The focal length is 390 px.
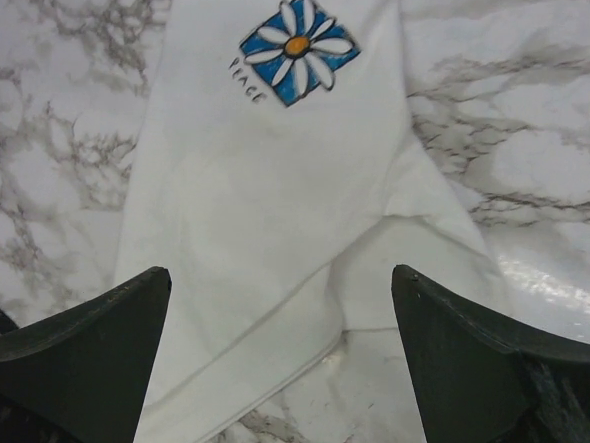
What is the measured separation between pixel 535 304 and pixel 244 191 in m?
0.222

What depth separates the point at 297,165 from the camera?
1.014ft

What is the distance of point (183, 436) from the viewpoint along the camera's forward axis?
31.4 cm

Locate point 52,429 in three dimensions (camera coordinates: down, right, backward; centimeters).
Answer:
(4.2, -4.9, -7.7)

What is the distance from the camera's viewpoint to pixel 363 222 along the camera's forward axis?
10.90 inches

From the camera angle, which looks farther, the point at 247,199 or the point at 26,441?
the point at 247,199

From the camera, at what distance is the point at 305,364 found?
286mm

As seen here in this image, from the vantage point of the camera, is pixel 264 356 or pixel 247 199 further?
pixel 247 199

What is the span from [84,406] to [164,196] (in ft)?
0.920

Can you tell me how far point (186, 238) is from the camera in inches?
13.33

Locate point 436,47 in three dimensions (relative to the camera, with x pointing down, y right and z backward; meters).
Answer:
(-0.127, 0.104, -0.286)

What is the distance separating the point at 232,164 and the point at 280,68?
8.7cm

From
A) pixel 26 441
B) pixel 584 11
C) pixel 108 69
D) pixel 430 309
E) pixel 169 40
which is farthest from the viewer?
pixel 108 69

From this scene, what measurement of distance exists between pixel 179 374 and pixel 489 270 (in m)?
0.251

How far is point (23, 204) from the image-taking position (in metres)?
0.426

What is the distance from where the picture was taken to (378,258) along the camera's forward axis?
27.8cm

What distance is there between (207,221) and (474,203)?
0.207 m

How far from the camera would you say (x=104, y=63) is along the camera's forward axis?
411 mm

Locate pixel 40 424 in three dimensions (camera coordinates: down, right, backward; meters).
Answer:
(0.039, -0.049, -0.074)

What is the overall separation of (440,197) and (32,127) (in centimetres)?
44.1

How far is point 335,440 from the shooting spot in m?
0.270

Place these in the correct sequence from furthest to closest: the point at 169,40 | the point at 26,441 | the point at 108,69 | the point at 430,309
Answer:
the point at 108,69 → the point at 169,40 → the point at 430,309 → the point at 26,441

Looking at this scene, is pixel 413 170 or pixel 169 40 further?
pixel 169 40
